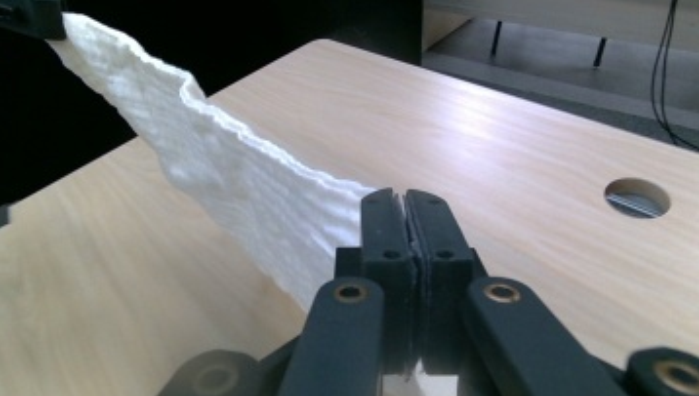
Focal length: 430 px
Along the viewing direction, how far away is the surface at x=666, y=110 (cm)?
139.8 cm from the camera.
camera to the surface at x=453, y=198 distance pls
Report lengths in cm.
I'd say 39.7 cm.
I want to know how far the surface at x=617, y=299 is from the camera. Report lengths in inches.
It's about 11.6 in away.
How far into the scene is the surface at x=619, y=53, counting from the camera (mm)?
Close to 1715 mm.
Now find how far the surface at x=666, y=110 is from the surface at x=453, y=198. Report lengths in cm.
Just about 143.1 cm.
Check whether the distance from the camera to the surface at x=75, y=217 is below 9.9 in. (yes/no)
No.
